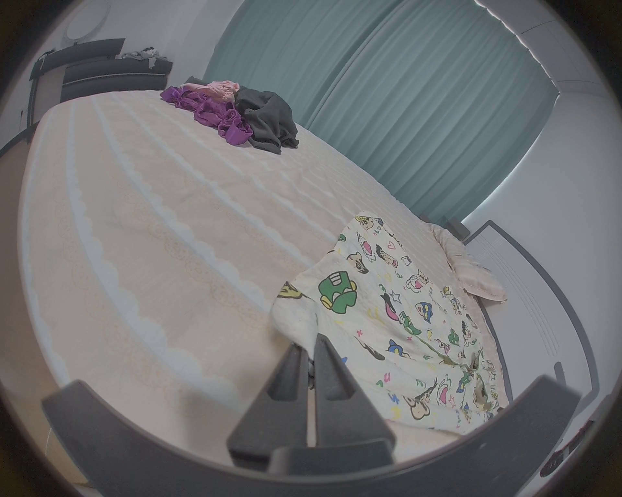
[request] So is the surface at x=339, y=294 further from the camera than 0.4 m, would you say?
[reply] No
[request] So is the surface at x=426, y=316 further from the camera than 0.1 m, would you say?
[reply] Yes
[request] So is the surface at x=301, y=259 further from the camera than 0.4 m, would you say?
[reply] No
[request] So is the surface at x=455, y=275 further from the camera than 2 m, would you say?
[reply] No
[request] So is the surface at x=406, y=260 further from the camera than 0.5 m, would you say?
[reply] No
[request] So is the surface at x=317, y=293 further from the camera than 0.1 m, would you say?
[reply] Yes
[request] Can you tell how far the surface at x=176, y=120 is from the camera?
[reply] ~0.256 m
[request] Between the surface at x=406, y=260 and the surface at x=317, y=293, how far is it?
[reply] ~0.281 m
